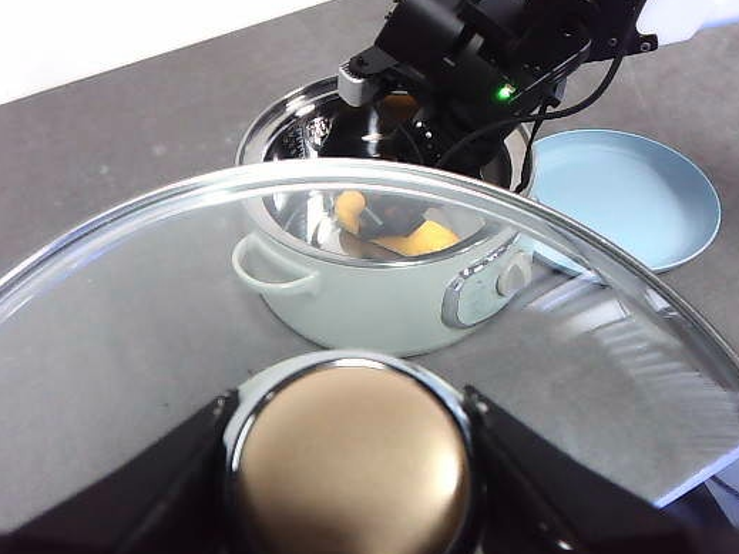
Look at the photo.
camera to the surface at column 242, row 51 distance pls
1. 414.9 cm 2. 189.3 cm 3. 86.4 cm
3.
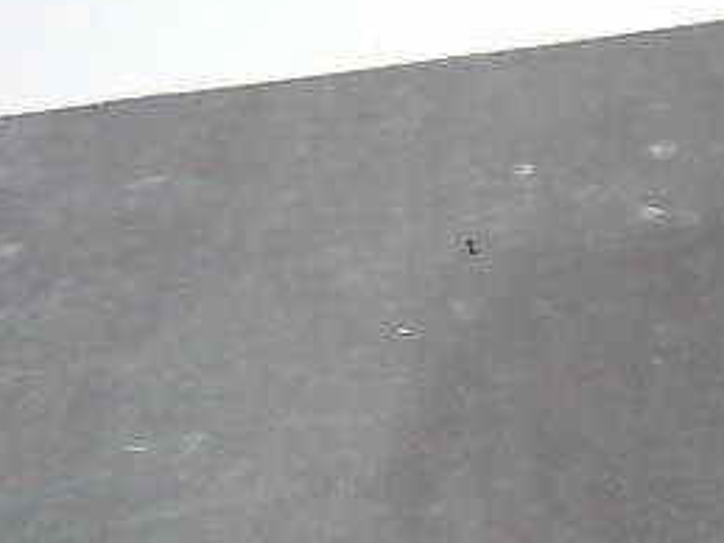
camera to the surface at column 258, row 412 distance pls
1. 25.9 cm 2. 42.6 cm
2.
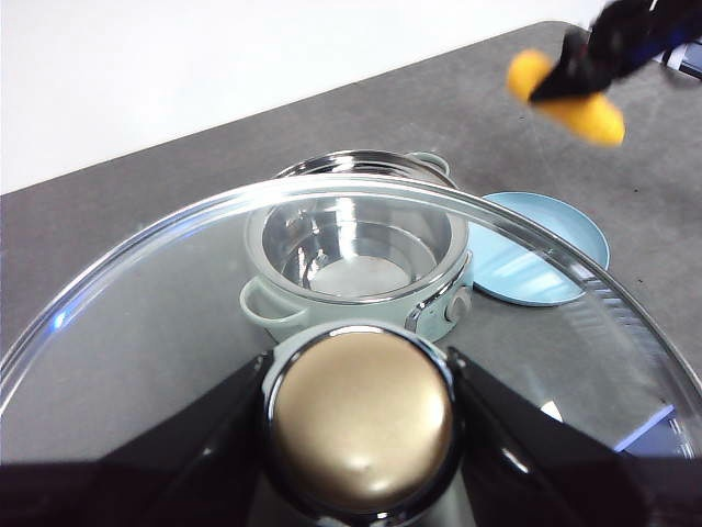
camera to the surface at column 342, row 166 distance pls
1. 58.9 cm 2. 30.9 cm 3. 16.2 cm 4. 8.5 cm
1.
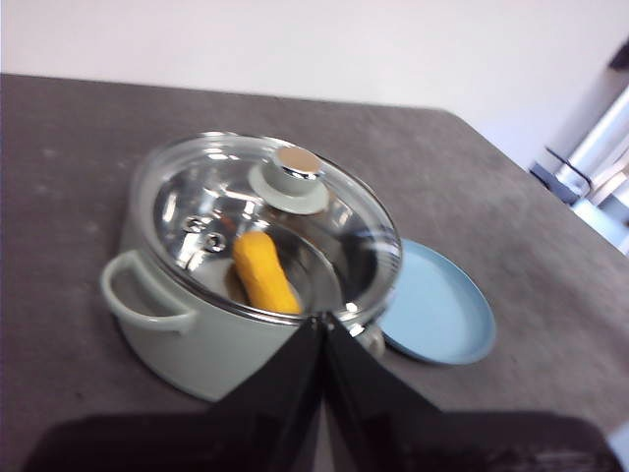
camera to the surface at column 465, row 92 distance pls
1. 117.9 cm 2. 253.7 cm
1.
